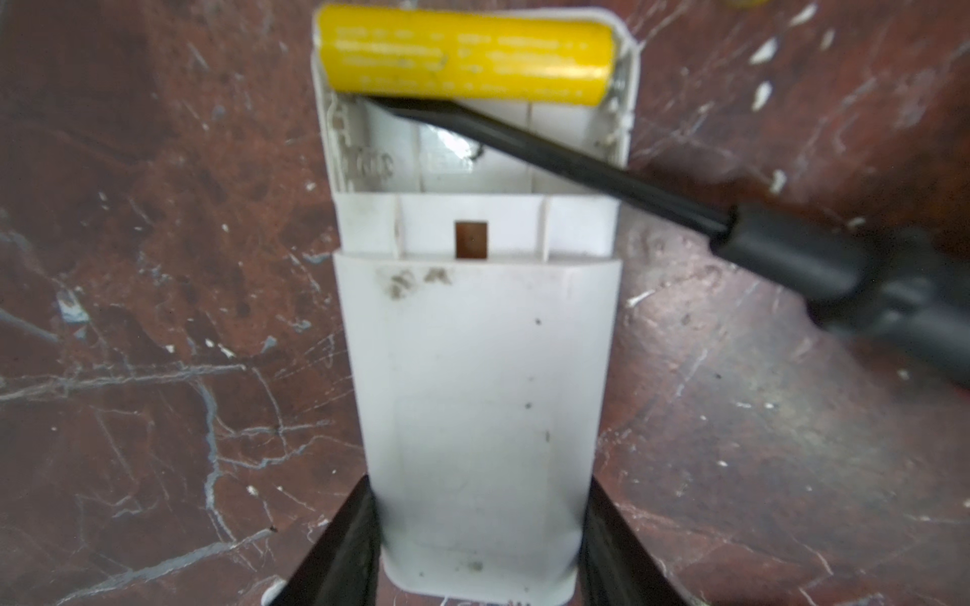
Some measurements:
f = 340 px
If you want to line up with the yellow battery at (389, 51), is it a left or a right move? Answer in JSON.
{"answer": "left"}

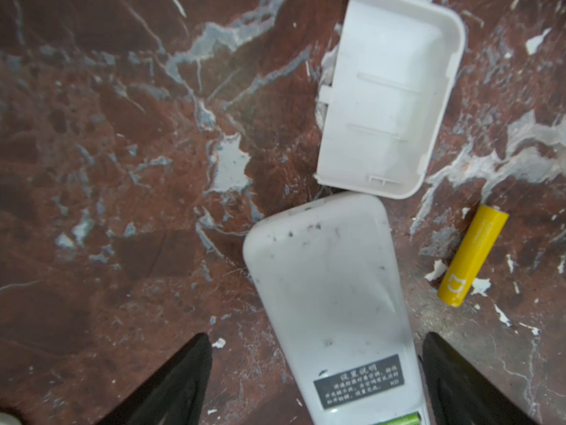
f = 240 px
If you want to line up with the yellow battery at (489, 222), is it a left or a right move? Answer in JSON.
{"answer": "right"}

